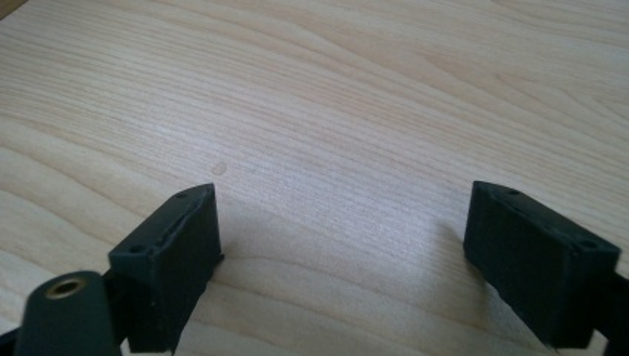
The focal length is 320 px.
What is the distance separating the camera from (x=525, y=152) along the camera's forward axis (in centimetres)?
12.0

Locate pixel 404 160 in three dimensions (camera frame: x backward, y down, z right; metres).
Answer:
(-0.118, -0.006, 0.033)

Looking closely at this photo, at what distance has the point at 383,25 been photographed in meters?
0.156

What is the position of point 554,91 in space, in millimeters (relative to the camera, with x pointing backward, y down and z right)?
(-135, -37, 101)

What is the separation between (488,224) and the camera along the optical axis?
79 millimetres

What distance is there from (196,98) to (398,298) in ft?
0.352

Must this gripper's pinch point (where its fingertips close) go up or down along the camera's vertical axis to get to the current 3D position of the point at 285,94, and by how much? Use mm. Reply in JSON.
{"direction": "up", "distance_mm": 41}

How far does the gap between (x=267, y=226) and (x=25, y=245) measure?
0.254ft

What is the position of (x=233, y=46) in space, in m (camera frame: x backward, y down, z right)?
(-0.148, -0.061, -0.037)

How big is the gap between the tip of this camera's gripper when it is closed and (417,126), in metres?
0.043

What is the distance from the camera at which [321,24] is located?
0.156 meters

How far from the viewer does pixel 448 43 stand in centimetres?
14.9

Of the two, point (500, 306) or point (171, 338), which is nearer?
point (171, 338)

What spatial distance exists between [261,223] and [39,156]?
0.089 meters

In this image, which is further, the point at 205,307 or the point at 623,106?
the point at 623,106

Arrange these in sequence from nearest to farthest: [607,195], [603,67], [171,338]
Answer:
[171,338]
[607,195]
[603,67]

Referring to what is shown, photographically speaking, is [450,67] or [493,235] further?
[450,67]

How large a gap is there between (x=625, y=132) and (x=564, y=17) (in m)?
0.071

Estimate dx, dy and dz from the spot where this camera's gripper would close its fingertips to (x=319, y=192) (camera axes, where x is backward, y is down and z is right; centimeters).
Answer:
(0.0, -0.2, -0.7)

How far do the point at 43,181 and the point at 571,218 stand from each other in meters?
0.183

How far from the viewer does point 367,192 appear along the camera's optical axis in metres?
0.112

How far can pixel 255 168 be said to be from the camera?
0.117m

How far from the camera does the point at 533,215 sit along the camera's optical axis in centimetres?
6.8

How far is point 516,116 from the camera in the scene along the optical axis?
128 mm

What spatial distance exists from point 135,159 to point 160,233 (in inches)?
2.73

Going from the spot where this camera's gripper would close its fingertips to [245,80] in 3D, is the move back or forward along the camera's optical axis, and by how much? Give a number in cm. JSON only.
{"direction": "forward", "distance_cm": 2.6}

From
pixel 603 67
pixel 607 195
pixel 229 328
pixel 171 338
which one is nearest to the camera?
pixel 171 338
